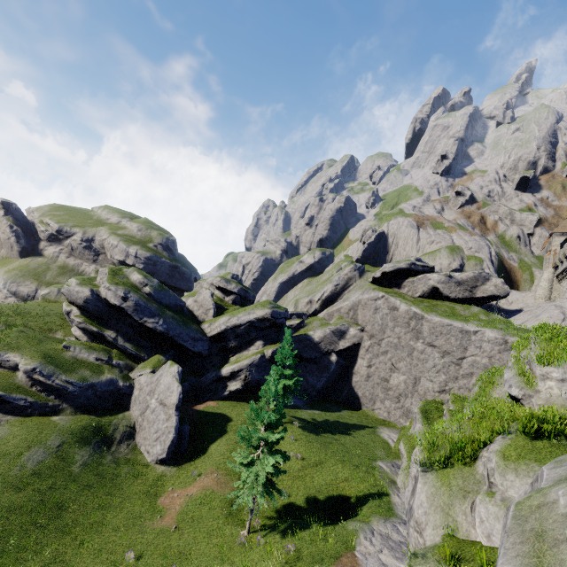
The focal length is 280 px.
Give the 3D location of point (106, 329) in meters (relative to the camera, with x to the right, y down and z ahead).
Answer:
(-21.57, 5.57, 34.59)

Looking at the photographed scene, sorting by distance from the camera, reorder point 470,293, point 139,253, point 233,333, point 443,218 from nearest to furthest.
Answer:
point 233,333
point 470,293
point 139,253
point 443,218

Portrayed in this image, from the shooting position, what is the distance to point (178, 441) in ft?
92.8

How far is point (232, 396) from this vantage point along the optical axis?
36.7m

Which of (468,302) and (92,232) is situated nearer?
(468,302)

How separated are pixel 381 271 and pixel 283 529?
36.5 m

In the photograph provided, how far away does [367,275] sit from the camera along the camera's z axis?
61156 millimetres

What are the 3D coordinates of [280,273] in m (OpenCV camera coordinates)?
(-0.85, -2.79, 77.56)

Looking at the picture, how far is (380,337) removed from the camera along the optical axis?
137ft

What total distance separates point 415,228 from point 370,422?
1880 inches

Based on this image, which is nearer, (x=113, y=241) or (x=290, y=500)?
(x=290, y=500)

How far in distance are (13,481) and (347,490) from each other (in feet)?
82.8

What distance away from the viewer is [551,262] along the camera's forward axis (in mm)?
46875

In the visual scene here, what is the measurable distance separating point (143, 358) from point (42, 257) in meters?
39.0

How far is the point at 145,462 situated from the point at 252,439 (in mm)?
14438

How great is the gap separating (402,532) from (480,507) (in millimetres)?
9376

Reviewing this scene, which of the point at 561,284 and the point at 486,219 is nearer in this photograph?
the point at 561,284

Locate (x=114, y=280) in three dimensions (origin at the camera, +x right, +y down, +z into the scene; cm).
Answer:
(-2063, -38, 3466)

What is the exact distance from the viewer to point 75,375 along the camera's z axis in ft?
95.6

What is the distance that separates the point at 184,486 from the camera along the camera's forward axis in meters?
24.3

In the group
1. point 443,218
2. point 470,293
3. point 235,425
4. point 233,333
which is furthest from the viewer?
point 443,218

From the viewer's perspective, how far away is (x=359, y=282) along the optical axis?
5978cm

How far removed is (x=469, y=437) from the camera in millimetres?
15758
